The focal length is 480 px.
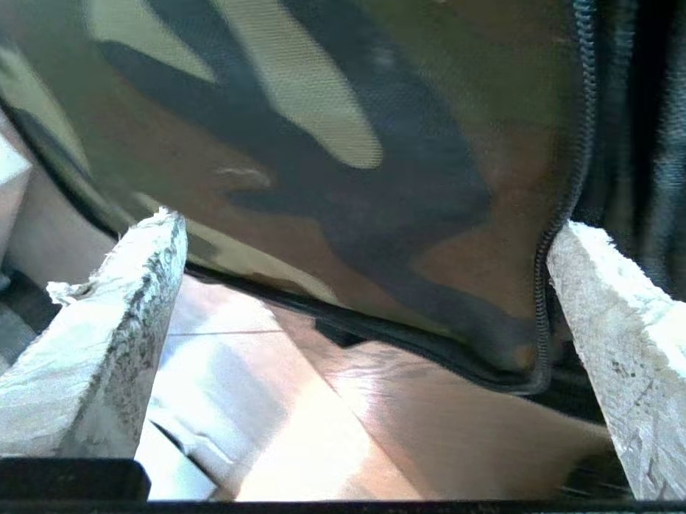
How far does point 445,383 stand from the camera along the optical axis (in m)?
0.509

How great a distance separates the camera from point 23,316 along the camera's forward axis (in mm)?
1596

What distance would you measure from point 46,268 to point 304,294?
143.4cm

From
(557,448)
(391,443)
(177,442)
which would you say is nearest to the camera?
(557,448)

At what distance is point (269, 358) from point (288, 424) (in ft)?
0.806

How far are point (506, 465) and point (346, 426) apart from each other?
291 millimetres

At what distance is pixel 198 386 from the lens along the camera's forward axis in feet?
3.949

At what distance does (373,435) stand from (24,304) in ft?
4.792

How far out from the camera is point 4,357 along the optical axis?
151.7cm

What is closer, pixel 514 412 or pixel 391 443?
pixel 514 412

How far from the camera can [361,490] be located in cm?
93.8

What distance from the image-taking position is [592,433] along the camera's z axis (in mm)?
419

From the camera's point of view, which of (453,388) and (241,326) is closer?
(453,388)

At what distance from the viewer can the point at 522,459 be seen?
512mm

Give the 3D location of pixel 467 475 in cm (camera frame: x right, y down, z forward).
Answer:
(16.0, 28.2, 61.8)

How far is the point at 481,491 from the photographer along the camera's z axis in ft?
2.026

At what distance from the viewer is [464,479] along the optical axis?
62.7 cm

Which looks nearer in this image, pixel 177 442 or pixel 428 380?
pixel 428 380

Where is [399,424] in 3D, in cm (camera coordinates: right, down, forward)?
(7.5, 22.6, 64.3)

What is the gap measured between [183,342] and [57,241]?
45.9 cm

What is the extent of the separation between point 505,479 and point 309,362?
290mm

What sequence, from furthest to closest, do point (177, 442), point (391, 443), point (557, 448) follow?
point (177, 442) → point (391, 443) → point (557, 448)

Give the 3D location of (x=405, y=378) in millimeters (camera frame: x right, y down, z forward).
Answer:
(72, 141, 557)
